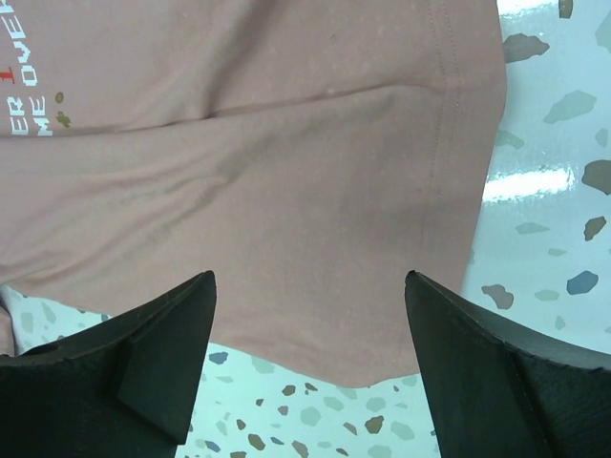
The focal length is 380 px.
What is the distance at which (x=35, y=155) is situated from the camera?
26.8cm

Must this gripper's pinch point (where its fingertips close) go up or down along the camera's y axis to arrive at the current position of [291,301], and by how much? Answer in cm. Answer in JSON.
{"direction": "down", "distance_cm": 2.7}

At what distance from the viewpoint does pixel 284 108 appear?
0.208 meters

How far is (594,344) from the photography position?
20.8 centimetres

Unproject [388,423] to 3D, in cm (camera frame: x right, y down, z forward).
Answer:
(5.4, 13.7, 27.1)

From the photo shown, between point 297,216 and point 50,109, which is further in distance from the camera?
point 50,109

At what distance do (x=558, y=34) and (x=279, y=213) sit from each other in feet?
0.538

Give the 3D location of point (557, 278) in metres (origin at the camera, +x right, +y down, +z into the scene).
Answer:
(0.131, 0.023, 0.200)

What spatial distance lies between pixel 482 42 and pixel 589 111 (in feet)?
0.190

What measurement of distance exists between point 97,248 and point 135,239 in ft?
0.130

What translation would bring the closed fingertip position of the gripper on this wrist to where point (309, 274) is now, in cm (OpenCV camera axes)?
(-0.1, 0.7, 9.4)

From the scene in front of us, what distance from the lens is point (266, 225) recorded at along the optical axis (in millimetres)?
239

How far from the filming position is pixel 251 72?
20.6 centimetres

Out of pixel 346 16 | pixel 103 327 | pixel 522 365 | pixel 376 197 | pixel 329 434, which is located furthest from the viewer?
pixel 329 434

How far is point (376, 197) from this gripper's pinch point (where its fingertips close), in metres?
0.083

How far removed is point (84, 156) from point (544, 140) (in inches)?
11.02

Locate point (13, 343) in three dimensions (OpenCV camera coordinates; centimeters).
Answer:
(-30.0, 10.8, 37.2)

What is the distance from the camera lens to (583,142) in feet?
0.571

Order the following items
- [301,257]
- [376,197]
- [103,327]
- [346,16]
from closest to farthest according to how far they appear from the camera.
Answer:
1. [103,327]
2. [346,16]
3. [376,197]
4. [301,257]

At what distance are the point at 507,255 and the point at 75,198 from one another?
292 mm

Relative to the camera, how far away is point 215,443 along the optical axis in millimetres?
337

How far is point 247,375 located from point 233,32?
9.39 inches

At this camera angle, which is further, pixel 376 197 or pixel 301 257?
pixel 301 257

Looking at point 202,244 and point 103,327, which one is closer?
point 103,327

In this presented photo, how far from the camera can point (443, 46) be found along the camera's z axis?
0.176m

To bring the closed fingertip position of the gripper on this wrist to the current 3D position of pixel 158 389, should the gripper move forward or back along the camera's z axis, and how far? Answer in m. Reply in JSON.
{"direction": "back", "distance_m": 0.056}

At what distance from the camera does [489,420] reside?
0.078 meters
